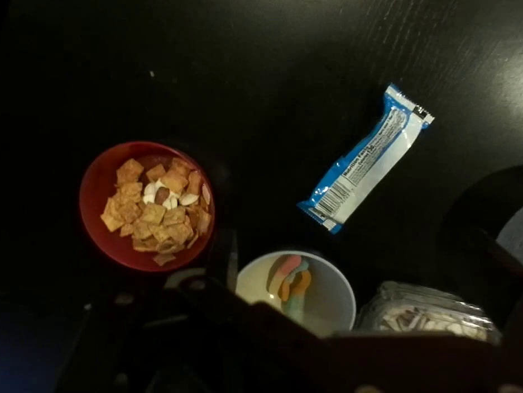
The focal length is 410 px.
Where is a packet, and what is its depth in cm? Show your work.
Location: (359, 170)
Edge pixels: (316, 220), (411, 101)
Size in pixels = √((411 - 316)² + (220 - 101)²) = 152 px
True size ≈ 13.6 cm
Depth = focal length · true size / size in pixels = 410 · 13.6 / 152 = 36.7 cm
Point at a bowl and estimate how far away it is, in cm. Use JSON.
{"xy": [94, 203], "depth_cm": 37.2}
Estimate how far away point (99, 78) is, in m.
0.37
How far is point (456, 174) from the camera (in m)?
0.38
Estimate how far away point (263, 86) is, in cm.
36.9
